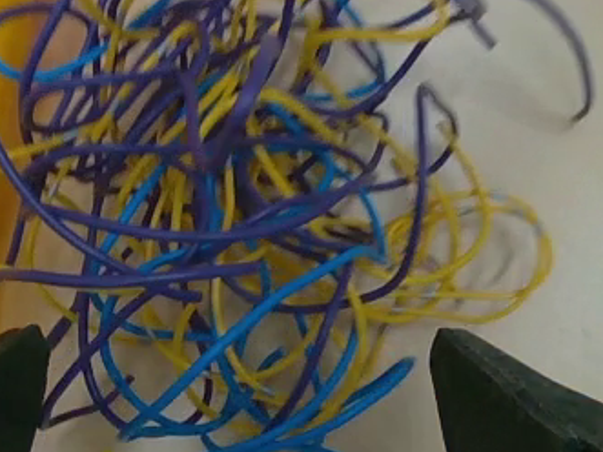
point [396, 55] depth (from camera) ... 18.7 cm
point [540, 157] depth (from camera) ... 18.6 cm
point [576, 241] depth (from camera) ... 18.4 cm
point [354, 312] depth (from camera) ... 16.7 cm
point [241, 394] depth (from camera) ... 15.9 cm
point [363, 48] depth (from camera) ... 18.5 cm
